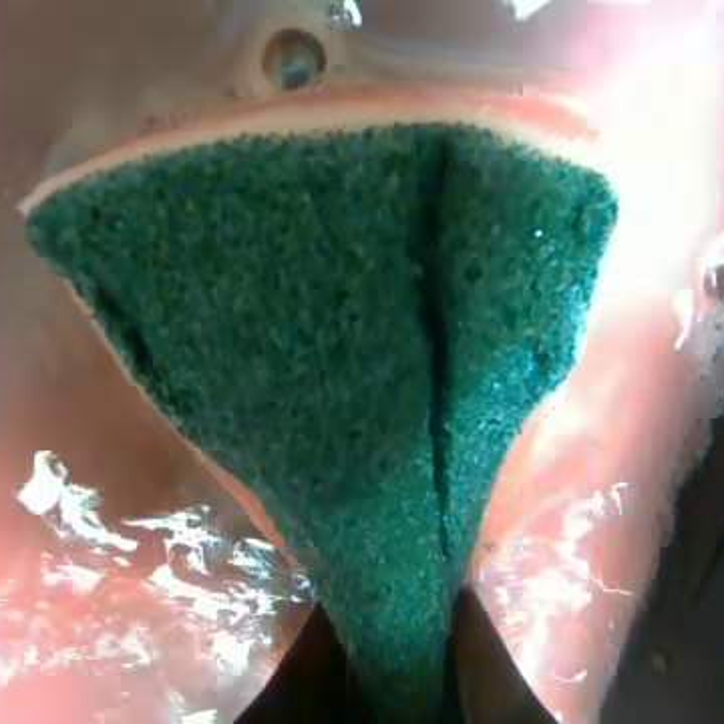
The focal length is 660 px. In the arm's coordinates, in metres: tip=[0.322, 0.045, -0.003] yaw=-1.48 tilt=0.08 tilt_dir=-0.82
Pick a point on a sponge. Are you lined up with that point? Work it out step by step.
Sponge: at (328, 274)
Spot straight below the gripper: (387, 573)
Offset right in the picture ≈ -0.006 m
Offset up in the picture ≈ 0.052 m
Picture right, in the arm's axes = (cos(yaw), sin(yaw)) = (cos(-1.48), sin(-1.48)) = (0.091, -0.996)
Picture up, in the arm's axes = (-sin(yaw), cos(yaw)) = (0.996, 0.091)
Move = offset right × picture right + offset up × picture up = -0.006 × (0.091, -0.996) + 0.052 × (0.996, 0.091) = (0.051, 0.011) m
Goal = tip + move = (0.322, 0.045) + (0.051, 0.011) = (0.373, 0.056) m
Length of the move = √(0.051² + 0.011²) = 0.052 m
Lined up (within 0.02 m)? 0.052 ≥ 0.02, so no
